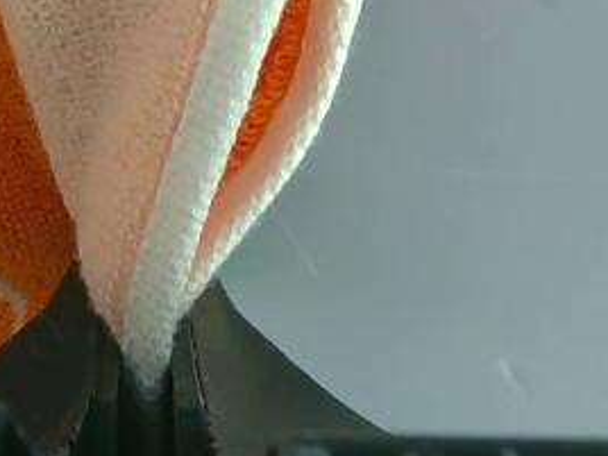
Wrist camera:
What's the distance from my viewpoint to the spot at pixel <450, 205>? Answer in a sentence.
Looking through the camera, the spot at pixel <450, 205> is about 257 mm away.
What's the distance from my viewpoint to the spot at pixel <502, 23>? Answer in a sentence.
Looking through the camera, the spot at pixel <502, 23> is about 215 mm away.
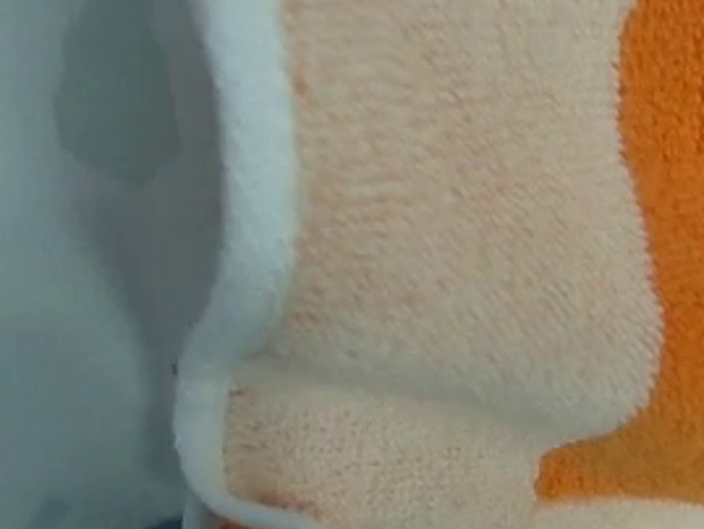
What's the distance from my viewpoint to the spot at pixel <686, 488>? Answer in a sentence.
Looking through the camera, the spot at pixel <686, 488> is about 165 mm away.
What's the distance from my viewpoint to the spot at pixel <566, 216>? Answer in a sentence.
Looking through the camera, the spot at pixel <566, 216> is about 131 mm away.
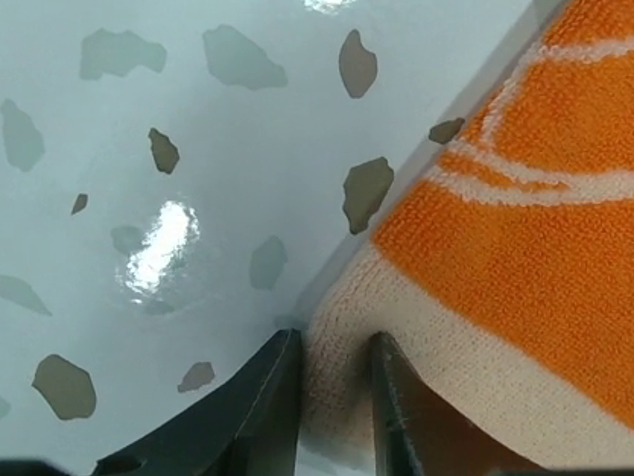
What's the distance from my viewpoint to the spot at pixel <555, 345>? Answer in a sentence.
Looking through the camera, the spot at pixel <555, 345> is about 147 mm away.
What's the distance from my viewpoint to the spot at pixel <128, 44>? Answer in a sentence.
Looking through the camera, the spot at pixel <128, 44> is about 132 mm away.
